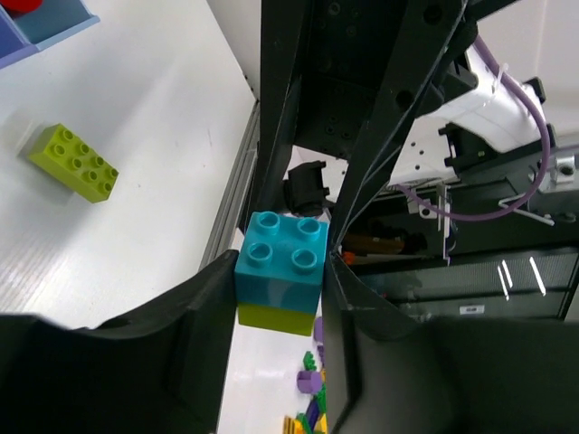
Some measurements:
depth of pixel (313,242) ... 13.8 cm.
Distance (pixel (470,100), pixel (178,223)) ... 35.2 cm.
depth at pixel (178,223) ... 45.1 cm.
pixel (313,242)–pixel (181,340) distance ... 7.4 cm.
